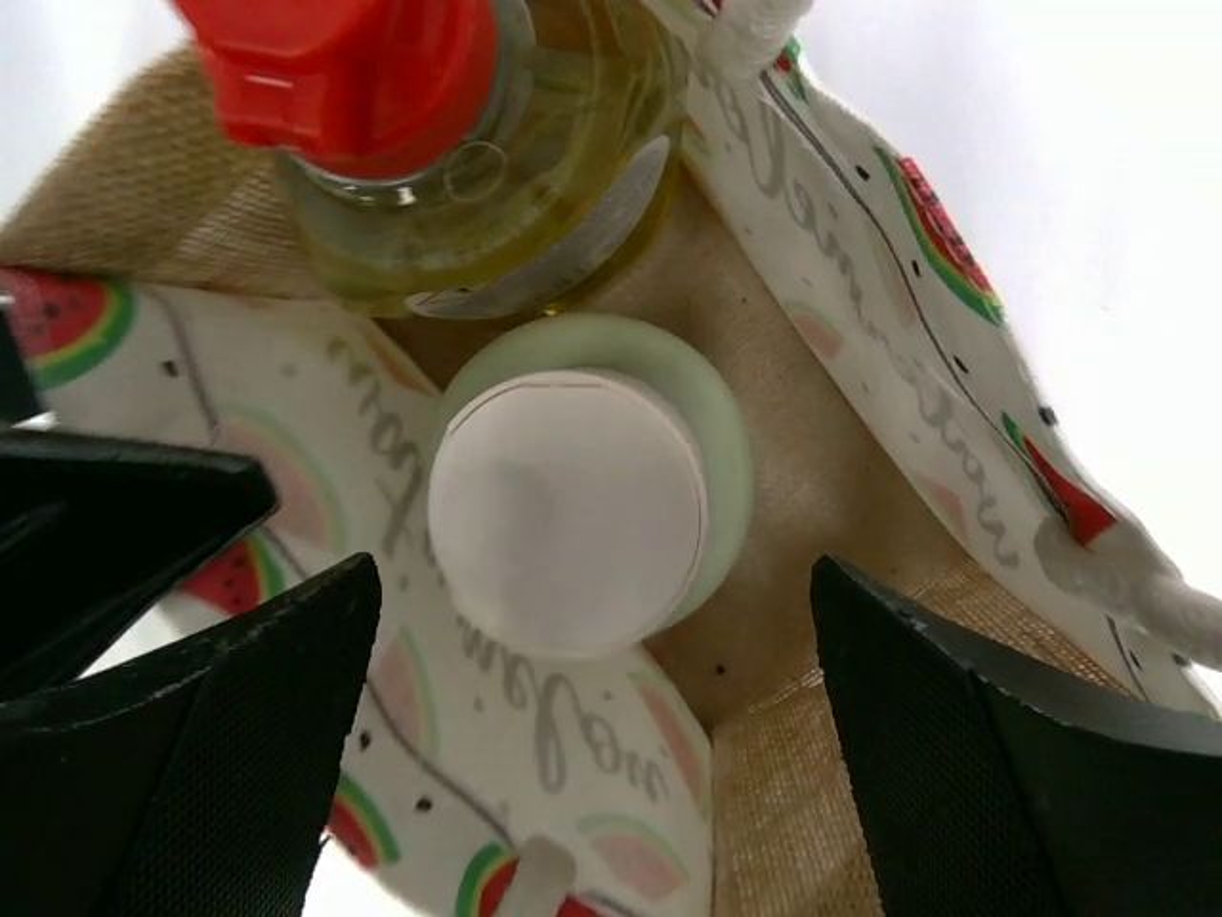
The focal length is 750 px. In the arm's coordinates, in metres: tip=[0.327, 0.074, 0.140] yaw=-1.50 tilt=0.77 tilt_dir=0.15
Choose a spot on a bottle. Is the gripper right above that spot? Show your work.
Bottle: at (478, 161)
Where the gripper would land: (592, 566)
Gap right in the image ≈ -0.012 m
Gap up in the image ≈ 0.065 m
Image right, in the arm's axes = (cos(yaw), sin(yaw)) = (cos(-1.50), sin(-1.50)) = (0.071, -0.997)
Image up, in the arm's axes = (-sin(yaw), cos(yaw)) = (0.997, 0.071)
Move = gap right × image right + gap up × image up = -0.012 × (0.071, -0.997) + 0.065 × (0.997, 0.071) = (0.064, 0.017) m
Goal = tip + move = (0.327, 0.074) + (0.064, 0.017) = (0.391, 0.091) m
Length of the move = √(0.064² + 0.017²) = 0.066 m
Lined up (within 0.02 m)? 0.066 ≥ 0.02, so no
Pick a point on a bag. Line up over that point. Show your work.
Bag: at (913, 459)
Where the gripper would land: (592, 566)
Gap right in the image ≈ 0.089 m
Gap up in the image ≈ 0.015 m
Image right, in the arm's axes = (cos(yaw), sin(yaw)) = (cos(-1.50), sin(-1.50)) = (0.071, -0.997)
Image up, in the arm's axes = (-sin(yaw), cos(yaw)) = (0.997, 0.071)
Move = gap right × image right + gap up × image up = 0.089 × (0.071, -0.997) + 0.015 × (0.997, 0.071) = (0.021, -0.088) m
Goal = tip + move = (0.327, 0.074) + (0.021, -0.088) = (0.348, -0.014) m
Length of the move = √(0.021² + (-0.088)²) = 0.090 m
Lined up before the move (within 0.02 m)? 0.090 ≥ 0.02, so no
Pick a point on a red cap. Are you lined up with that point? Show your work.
Red cap: at (371, 86)
Where the gripper would land: (592, 566)
Gap right in the image ≈ -0.016 m
Gap up in the image ≈ 0.065 m
Image right, in the arm's axes = (cos(yaw), sin(yaw)) = (cos(-1.50), sin(-1.50)) = (0.071, -0.997)
Image up, in the arm's axes = (-sin(yaw), cos(yaw)) = (0.997, 0.071)
Move = gap right × image right + gap up × image up = -0.016 × (0.071, -0.997) + 0.065 × (0.997, 0.071) = (0.064, 0.021) m
Goal = tip + move = (0.327, 0.074) + (0.064, 0.021) = (0.391, 0.095) m
Length of the move = √(0.064² + 0.021²) = 0.067 m
Lined up (within 0.02 m)? 0.067 ≥ 0.02, so no
